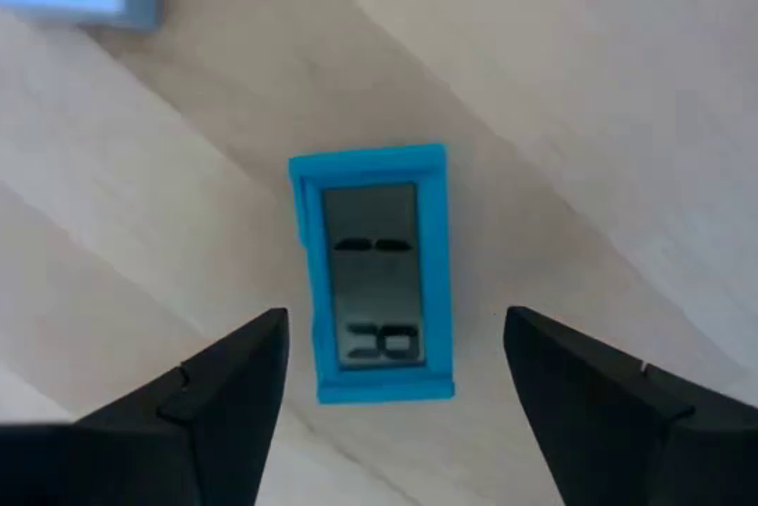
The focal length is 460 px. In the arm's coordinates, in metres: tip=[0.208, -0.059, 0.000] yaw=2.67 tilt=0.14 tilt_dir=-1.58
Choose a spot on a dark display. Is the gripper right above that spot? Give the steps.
Dark display: pixel (372, 267)
Going straight down, the gripper lands at: (402, 324)
Offset right in the image ≈ -0.007 m
Offset up in the image ≈ 0.014 m
Image right, in the arm's axes = (cos(yaw), sin(yaw)) = (cos(2.67), sin(2.67)) = (-0.891, 0.454)
Image up, in the arm's axes = (-sin(yaw), cos(yaw)) = (-0.454, -0.891)
Move = offset right × image right + offset up × image up = -0.007 × (-0.891, 0.454) + 0.014 × (-0.454, -0.891) = (0.000, -0.016) m
Goal = tip + move = (0.208, -0.059) + (0.000, -0.016) = (0.208, -0.075) m
Length of the move = √(0.000² + (-0.016)²) = 0.016 m
Lined up (within 0.02 m)? 0.016 < 0.02, so yes
